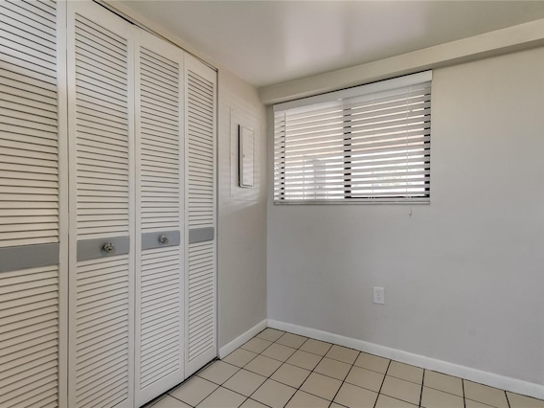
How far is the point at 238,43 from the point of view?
6.02ft

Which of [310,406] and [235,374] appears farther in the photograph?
[235,374]

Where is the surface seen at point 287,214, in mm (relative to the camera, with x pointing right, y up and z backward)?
(146, -91, -2584)

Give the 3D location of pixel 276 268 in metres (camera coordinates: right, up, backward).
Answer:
(0.04, -0.60, -2.65)

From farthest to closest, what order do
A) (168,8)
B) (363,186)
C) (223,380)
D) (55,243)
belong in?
1. (363,186)
2. (223,380)
3. (168,8)
4. (55,243)

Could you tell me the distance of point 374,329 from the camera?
7.16 feet

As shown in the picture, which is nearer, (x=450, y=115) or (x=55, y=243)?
(x=55, y=243)

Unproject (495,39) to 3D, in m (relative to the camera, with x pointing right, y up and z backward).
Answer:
(1.34, 0.98, -1.67)

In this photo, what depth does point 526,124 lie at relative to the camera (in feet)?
5.57

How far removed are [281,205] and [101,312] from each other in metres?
1.61

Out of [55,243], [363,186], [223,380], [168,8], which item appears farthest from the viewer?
[363,186]

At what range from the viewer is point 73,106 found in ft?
4.28

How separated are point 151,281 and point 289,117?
5.78 feet

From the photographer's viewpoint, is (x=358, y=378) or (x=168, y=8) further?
(x=358, y=378)

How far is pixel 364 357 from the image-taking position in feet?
7.00

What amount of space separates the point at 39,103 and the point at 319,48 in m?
1.57

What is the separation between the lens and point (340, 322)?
2.33m

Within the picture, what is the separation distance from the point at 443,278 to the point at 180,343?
1813 mm

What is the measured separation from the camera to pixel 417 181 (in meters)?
2.03

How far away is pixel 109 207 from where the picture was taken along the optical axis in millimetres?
1460

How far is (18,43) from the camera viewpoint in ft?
3.75

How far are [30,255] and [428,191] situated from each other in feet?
7.46

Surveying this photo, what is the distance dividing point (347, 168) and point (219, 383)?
180cm
